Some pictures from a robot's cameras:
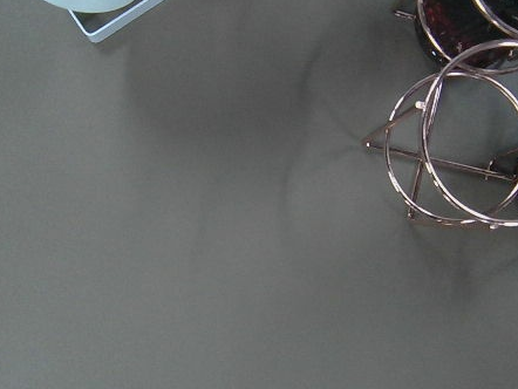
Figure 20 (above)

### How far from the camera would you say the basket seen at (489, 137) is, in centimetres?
37.9 centimetres.

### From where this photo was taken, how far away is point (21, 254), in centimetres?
35.7 centimetres.

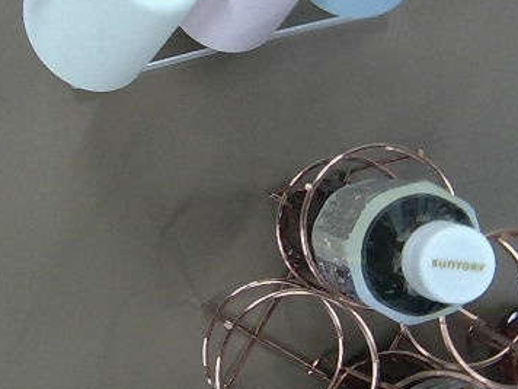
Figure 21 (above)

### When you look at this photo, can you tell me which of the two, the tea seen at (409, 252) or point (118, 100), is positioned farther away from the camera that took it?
Point (118, 100).

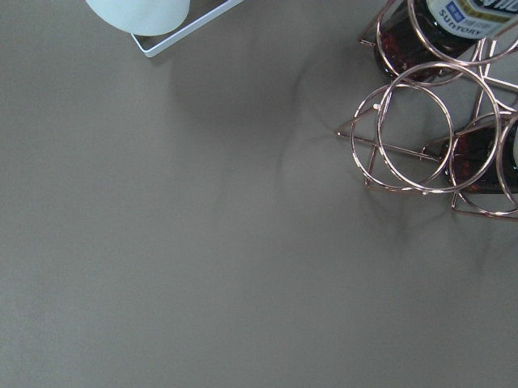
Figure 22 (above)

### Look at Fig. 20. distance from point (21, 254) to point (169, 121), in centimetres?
13.1 centimetres.

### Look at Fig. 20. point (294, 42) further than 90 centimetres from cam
No.

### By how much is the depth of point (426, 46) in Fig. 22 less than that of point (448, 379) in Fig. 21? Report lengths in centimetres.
11.4 centimetres.

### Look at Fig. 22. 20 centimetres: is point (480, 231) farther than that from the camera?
Yes.

